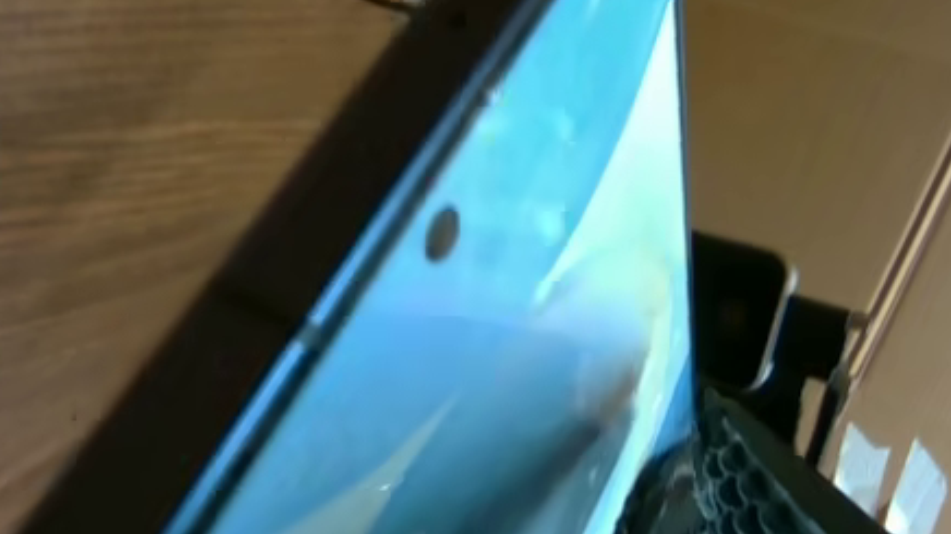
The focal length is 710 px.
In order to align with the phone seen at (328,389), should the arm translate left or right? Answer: Left
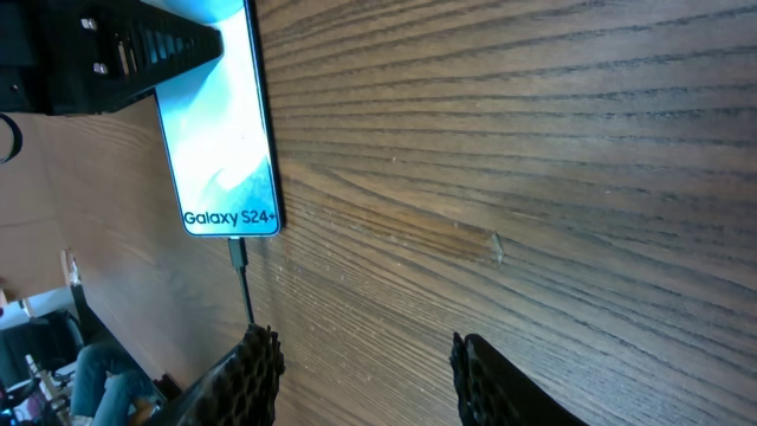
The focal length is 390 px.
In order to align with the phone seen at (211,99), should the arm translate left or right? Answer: Left
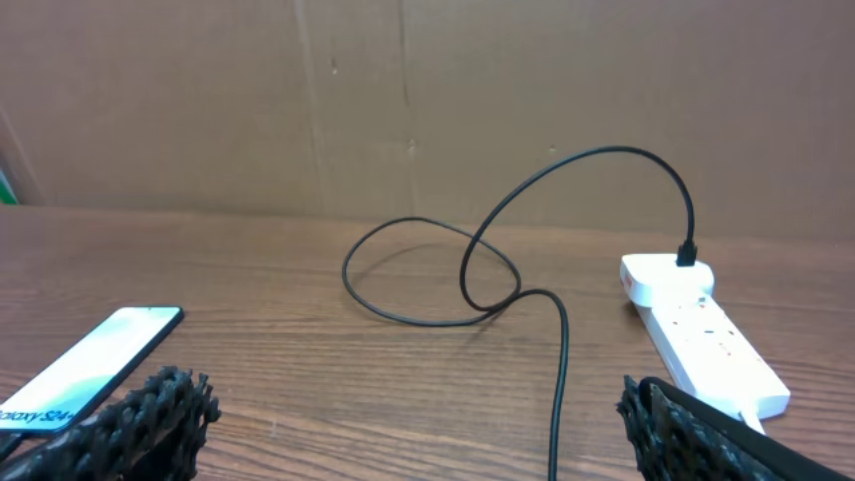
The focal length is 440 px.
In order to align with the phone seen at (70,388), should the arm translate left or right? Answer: Left
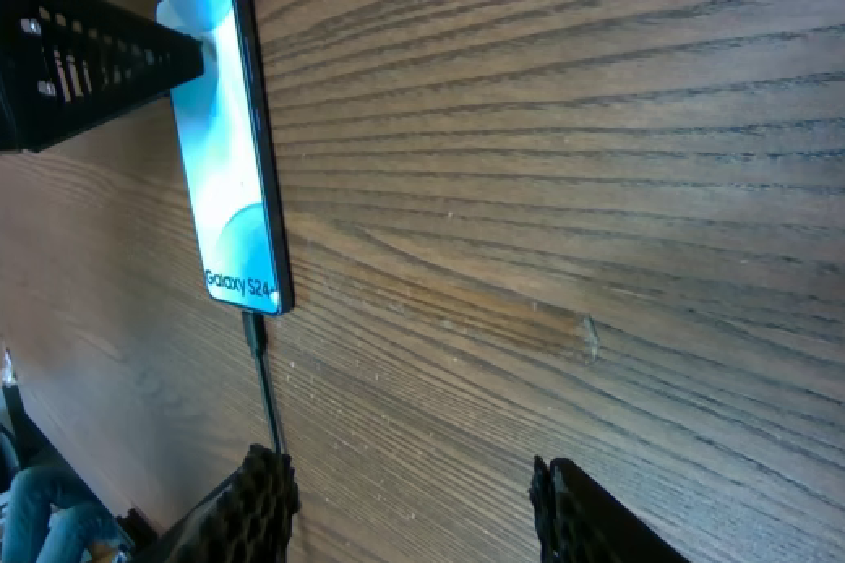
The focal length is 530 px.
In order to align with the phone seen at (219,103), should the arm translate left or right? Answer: Left
